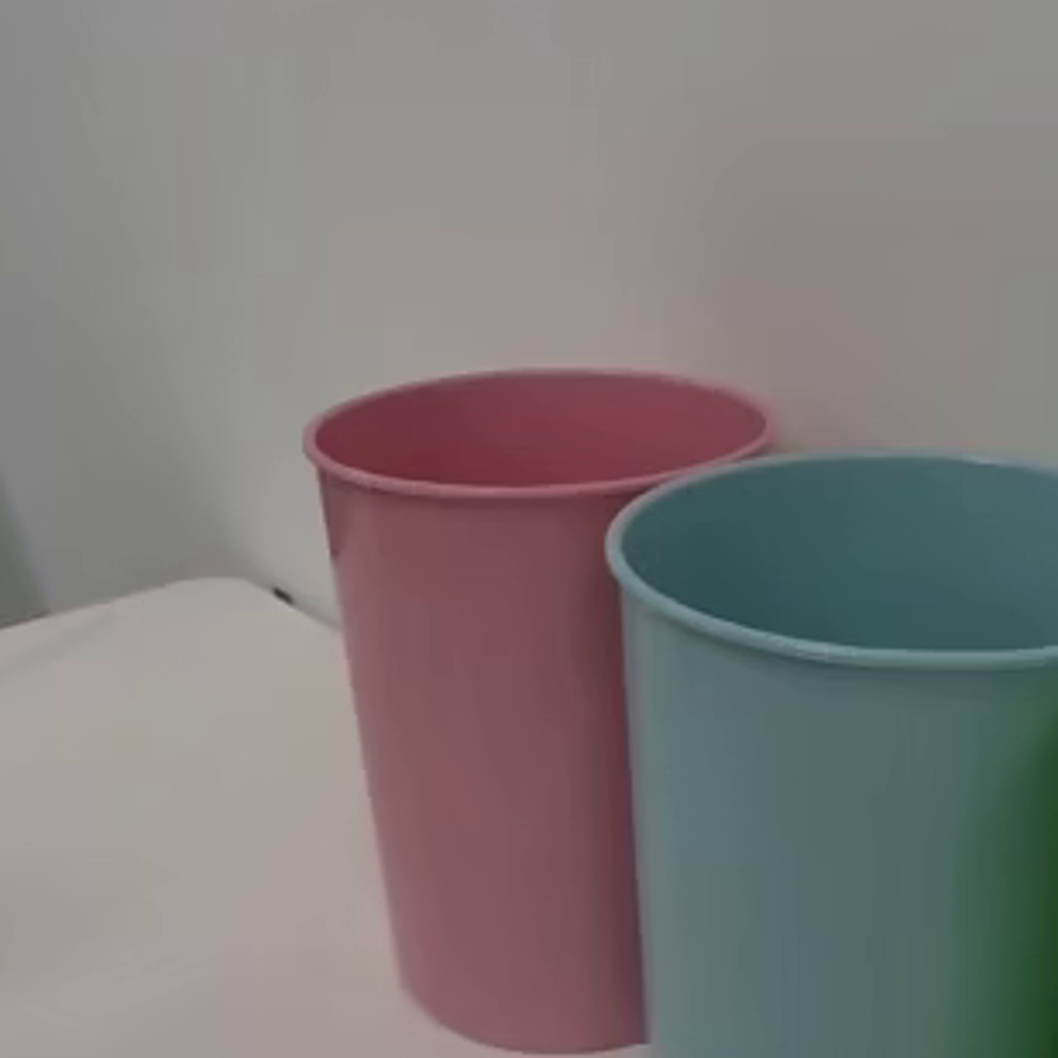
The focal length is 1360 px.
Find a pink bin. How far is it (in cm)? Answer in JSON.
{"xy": [499, 695], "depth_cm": 43.6}
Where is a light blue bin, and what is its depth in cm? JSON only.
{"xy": [884, 887], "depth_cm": 32.6}
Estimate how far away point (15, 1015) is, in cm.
53.2
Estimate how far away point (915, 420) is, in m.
0.471
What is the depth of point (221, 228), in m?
0.819
